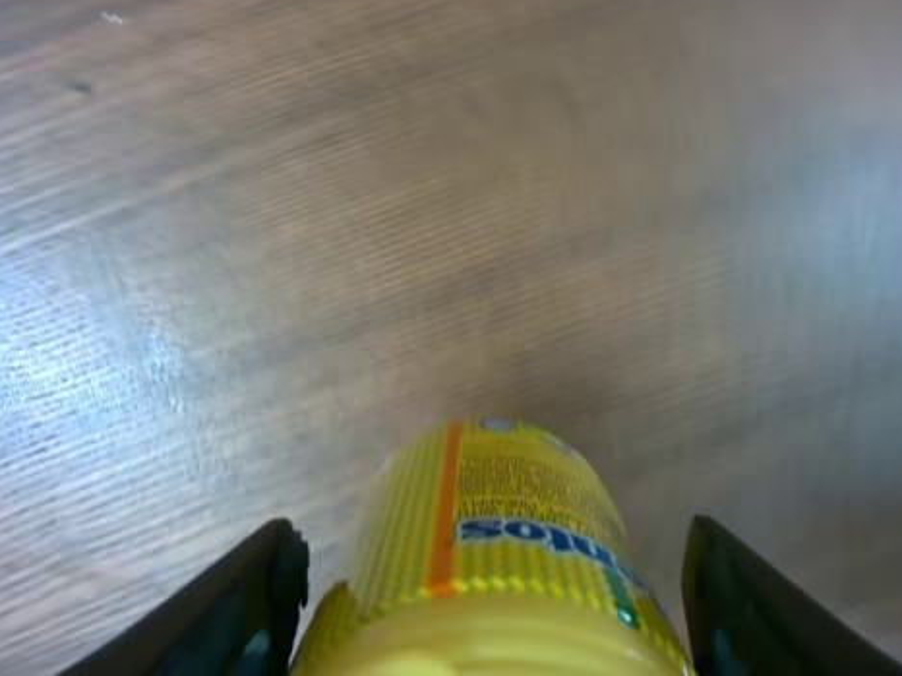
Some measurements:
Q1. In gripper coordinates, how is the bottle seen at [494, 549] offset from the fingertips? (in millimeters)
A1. 1 mm to the right, then 12 mm up, then 12 mm back.

